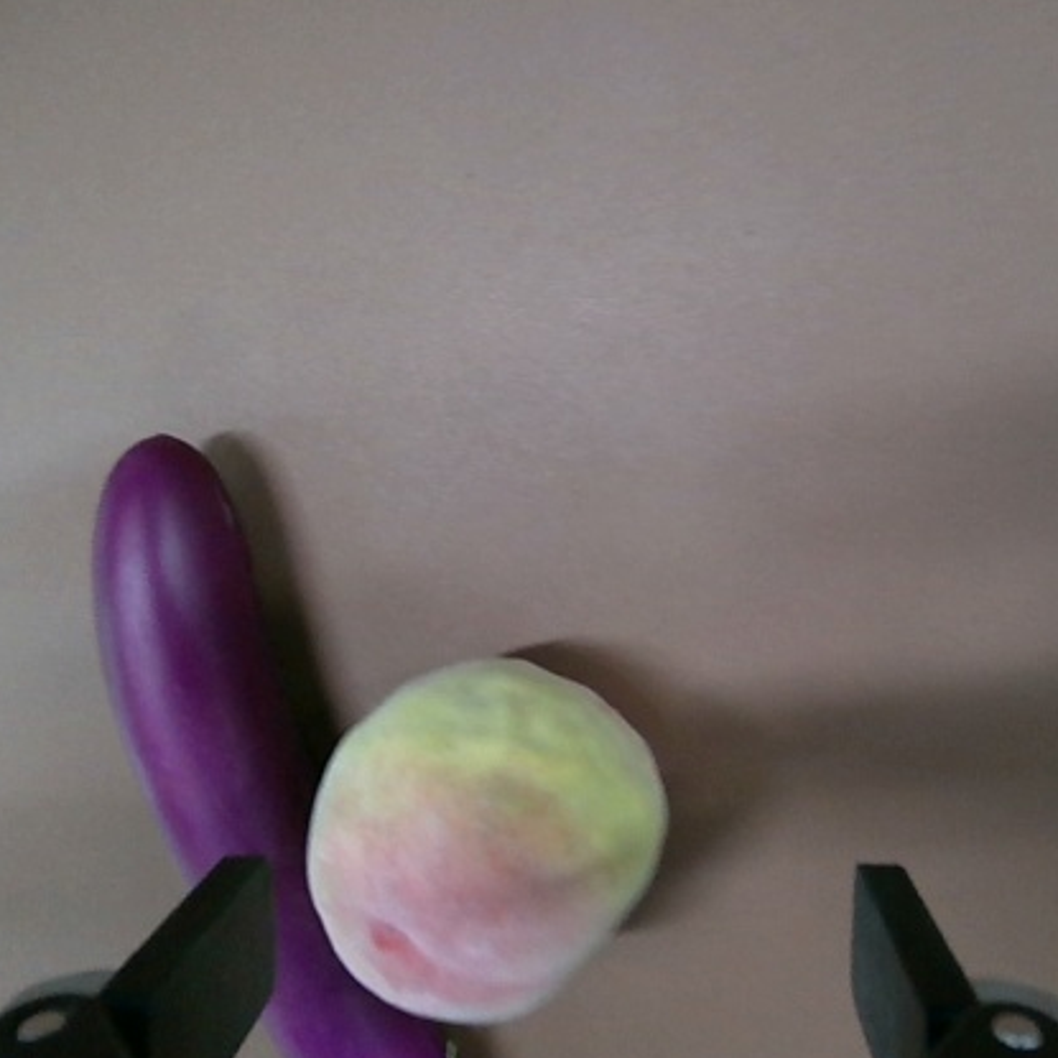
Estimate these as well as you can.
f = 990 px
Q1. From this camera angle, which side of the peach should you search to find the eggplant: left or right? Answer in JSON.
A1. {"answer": "left"}

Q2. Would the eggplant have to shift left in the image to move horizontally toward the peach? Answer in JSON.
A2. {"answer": "no"}

